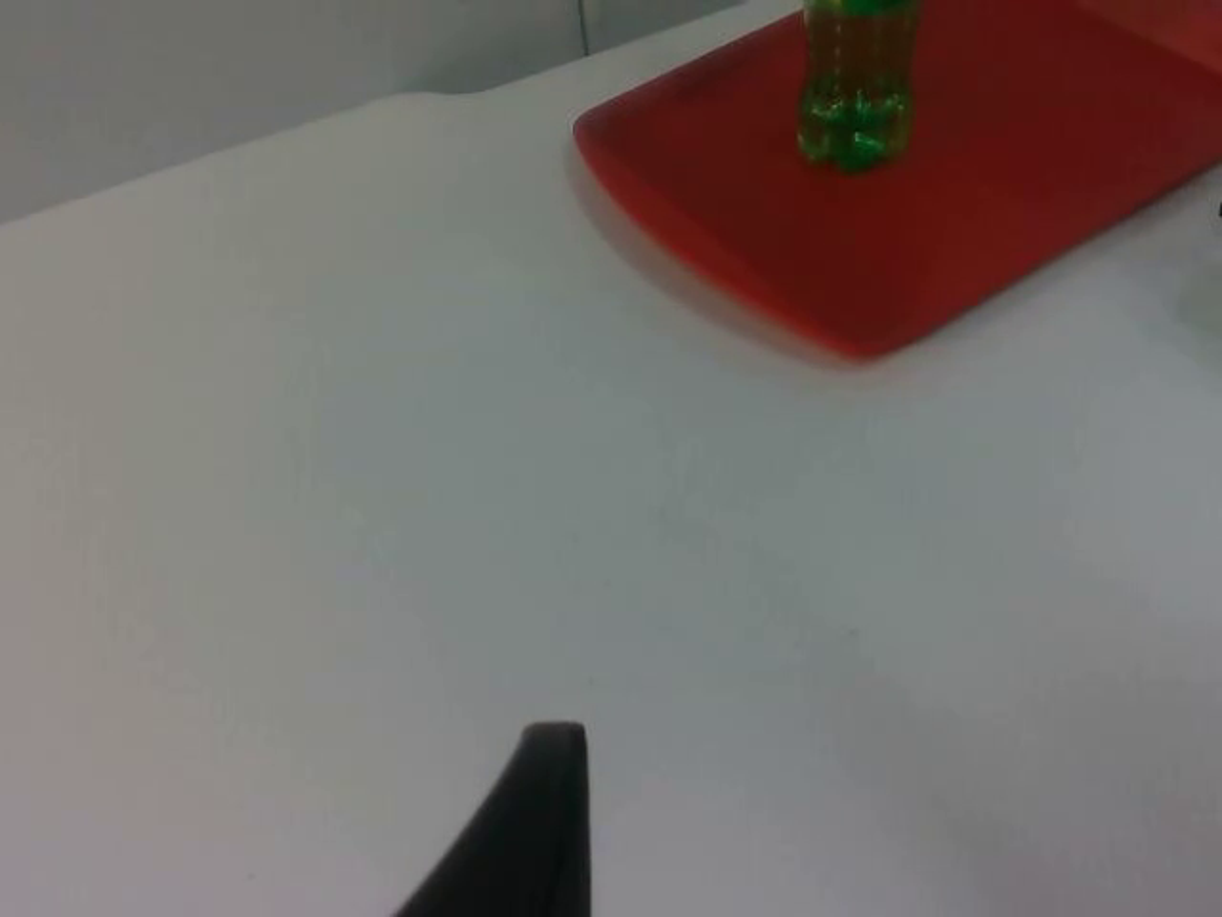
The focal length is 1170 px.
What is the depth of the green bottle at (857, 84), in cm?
61.3
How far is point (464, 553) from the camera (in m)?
0.504
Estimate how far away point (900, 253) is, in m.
0.603
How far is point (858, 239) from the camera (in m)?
0.612
